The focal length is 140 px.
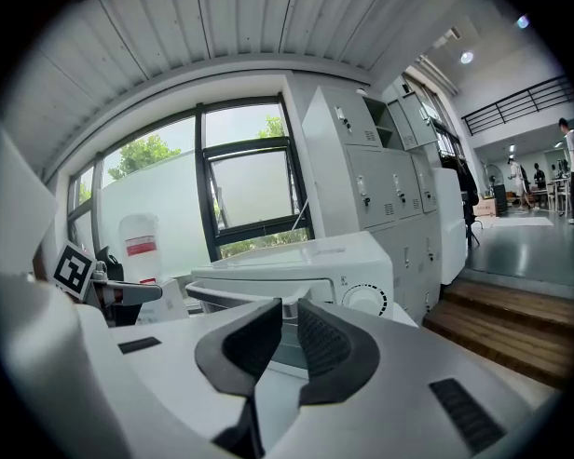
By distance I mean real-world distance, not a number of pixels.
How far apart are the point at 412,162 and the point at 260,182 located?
1315mm

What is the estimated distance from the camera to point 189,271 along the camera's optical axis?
3.990 ft

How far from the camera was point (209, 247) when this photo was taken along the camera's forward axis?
3.781 feet

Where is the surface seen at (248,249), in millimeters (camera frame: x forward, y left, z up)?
(1341, 378, -191)

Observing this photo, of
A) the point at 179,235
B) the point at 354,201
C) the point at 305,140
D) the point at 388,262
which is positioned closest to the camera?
the point at 388,262

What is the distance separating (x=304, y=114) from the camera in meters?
1.048

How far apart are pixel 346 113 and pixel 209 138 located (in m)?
1.333

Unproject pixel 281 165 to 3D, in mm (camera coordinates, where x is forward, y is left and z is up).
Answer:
(1408, 55, 679)

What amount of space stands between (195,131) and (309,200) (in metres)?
1.356

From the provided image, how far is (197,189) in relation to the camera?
3.945ft

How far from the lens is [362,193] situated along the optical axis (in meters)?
0.647

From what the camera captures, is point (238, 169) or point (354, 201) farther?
point (238, 169)

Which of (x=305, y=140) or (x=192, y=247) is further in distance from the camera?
(x=192, y=247)

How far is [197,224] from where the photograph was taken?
3.970 ft

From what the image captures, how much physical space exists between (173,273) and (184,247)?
31.8cm

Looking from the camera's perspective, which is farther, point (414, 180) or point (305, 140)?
point (305, 140)

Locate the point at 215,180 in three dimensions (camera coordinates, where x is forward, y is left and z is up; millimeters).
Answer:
(1294, 720, 498)

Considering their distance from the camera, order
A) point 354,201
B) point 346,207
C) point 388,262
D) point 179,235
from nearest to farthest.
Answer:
point 388,262
point 354,201
point 346,207
point 179,235

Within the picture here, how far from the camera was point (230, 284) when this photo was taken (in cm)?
24.9

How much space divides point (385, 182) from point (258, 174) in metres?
1.126

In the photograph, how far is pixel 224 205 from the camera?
1.322 meters

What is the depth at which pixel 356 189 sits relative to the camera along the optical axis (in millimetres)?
643

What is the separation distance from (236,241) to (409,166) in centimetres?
148.8
